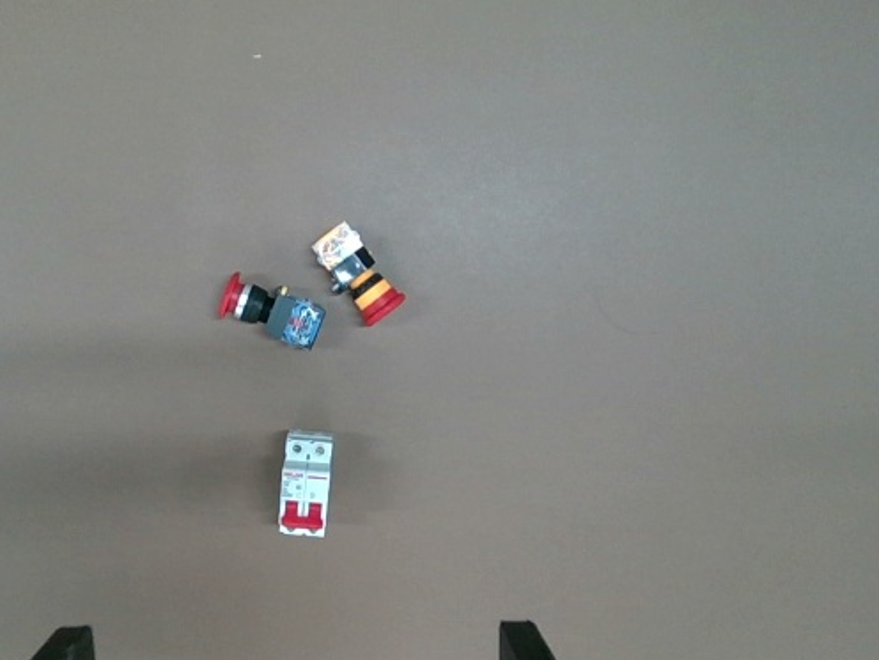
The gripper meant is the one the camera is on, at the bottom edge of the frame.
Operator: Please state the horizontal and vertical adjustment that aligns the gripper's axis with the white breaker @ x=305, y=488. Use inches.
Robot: 0.5 inches left, then 2.2 inches down
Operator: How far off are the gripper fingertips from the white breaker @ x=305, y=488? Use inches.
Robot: 13.5 inches
